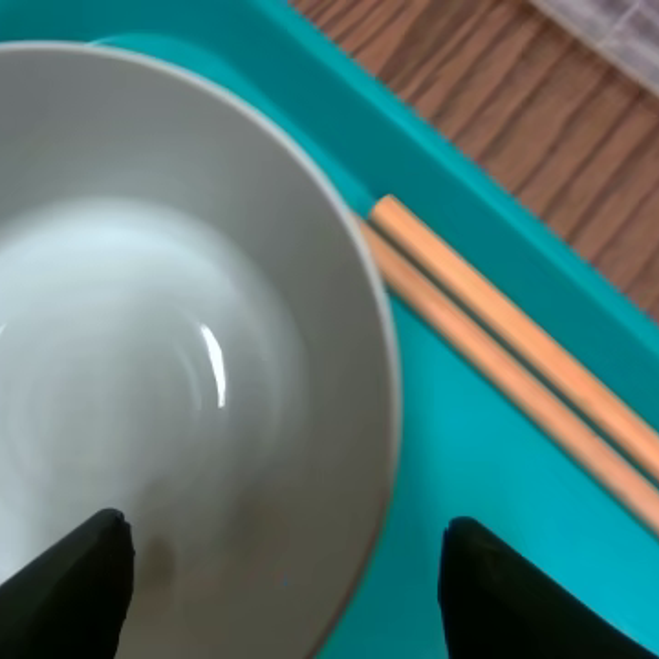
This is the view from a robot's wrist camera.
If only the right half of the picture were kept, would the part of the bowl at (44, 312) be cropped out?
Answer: Yes
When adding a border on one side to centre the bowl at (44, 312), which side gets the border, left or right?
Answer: Left
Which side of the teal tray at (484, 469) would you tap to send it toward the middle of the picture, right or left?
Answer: Right
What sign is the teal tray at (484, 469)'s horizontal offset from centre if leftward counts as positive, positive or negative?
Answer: Negative
